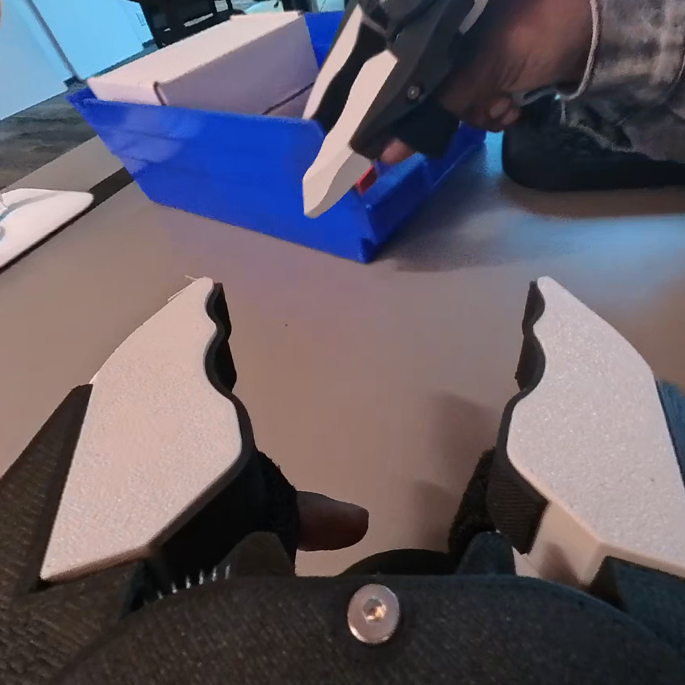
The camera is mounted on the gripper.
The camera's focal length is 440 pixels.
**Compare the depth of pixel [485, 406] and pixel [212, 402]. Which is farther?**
Pixel [485, 406].

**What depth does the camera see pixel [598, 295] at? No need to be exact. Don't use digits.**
Twenty-three centimetres.

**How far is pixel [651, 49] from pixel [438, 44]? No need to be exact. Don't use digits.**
Ten centimetres.

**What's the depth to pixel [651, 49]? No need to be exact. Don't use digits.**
Seventeen centimetres.

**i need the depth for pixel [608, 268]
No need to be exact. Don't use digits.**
Twenty-four centimetres.

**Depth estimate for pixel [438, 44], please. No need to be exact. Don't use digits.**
Sixteen centimetres.

